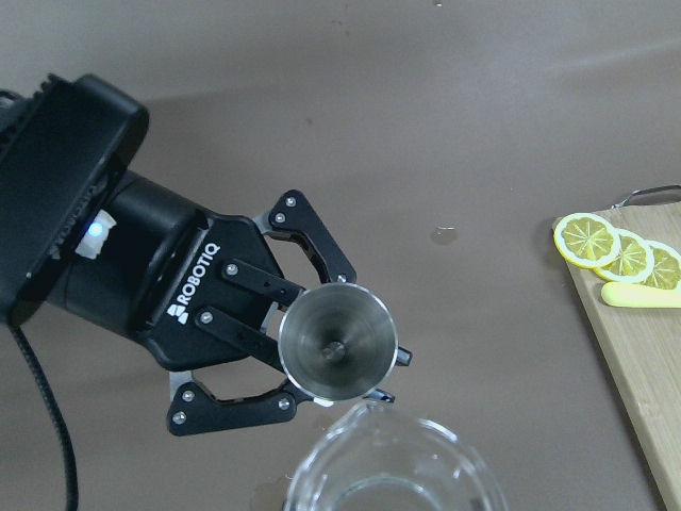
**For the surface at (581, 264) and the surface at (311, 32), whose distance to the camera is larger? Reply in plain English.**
The surface at (311, 32) is farther.

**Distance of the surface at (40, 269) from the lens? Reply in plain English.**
Approximately 5.8 in.

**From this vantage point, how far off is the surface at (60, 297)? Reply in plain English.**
The depth is 8.6 in.

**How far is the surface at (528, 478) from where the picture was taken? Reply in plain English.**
Around 15.8 in.

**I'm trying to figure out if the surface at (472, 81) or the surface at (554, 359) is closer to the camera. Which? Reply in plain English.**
The surface at (554, 359), it seems.

